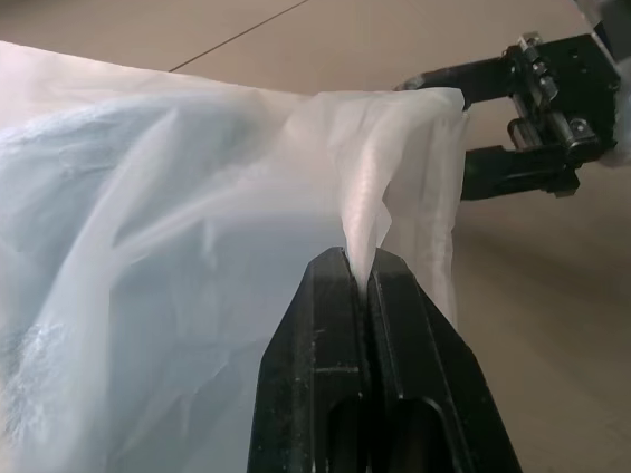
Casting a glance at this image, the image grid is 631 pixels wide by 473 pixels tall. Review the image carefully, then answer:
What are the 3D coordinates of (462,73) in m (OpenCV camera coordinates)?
(0.065, -0.072, 0.193)

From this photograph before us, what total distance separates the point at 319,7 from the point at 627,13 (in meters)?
0.240

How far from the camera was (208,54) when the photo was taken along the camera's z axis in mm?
284

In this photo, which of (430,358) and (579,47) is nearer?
(430,358)

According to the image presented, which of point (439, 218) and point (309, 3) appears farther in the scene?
point (309, 3)

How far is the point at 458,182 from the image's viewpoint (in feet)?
0.433

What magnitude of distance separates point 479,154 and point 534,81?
38mm

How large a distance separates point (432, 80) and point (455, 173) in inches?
3.06

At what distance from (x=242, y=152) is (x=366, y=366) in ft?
0.325

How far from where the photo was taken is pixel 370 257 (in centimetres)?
8.1

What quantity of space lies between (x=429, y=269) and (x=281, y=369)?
0.071 m

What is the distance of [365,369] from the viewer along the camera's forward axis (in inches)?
2.44

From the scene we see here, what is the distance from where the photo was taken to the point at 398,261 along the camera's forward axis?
79 mm

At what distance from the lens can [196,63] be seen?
27.5 centimetres

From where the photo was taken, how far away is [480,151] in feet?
0.600

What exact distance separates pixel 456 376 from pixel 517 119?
0.171 metres

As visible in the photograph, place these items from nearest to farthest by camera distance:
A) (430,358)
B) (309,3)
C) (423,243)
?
(430,358), (423,243), (309,3)

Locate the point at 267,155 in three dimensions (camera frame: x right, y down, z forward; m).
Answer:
(-0.016, -0.027, 0.145)

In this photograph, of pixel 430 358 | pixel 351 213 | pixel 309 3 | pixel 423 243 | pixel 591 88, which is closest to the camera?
pixel 430 358

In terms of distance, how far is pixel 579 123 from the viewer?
0.570ft

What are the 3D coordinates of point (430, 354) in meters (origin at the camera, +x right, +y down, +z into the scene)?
(0.016, 0.017, 0.062)

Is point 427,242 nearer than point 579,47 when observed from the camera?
Yes

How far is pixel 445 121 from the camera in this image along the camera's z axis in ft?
0.409
